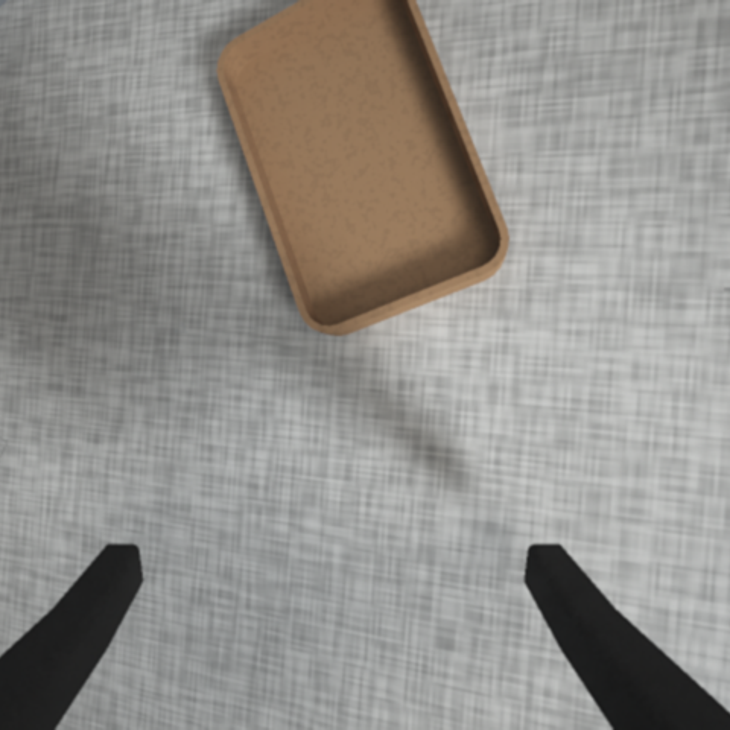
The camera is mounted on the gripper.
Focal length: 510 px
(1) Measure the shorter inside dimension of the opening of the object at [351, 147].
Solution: Around 4.9 centimeters
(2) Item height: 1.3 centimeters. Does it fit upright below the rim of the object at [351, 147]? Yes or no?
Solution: No
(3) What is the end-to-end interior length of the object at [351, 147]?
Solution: Around 7.9 centimeters
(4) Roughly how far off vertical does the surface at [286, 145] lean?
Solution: Around 90°
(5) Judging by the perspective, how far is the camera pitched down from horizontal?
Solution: Around 79°
